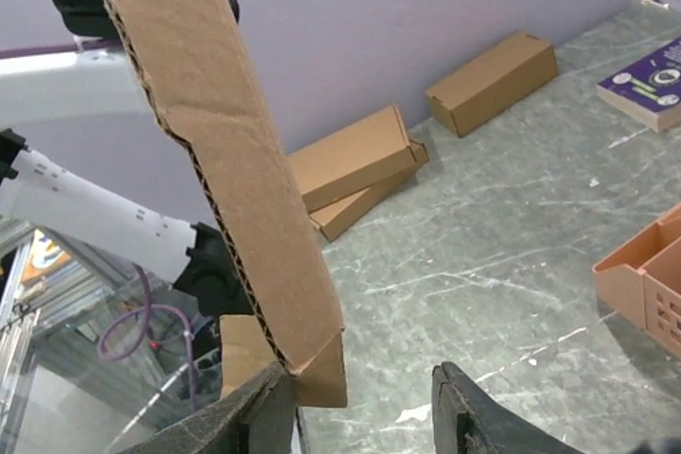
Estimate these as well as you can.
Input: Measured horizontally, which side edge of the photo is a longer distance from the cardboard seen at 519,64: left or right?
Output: left
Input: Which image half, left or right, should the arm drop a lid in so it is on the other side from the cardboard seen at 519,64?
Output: left
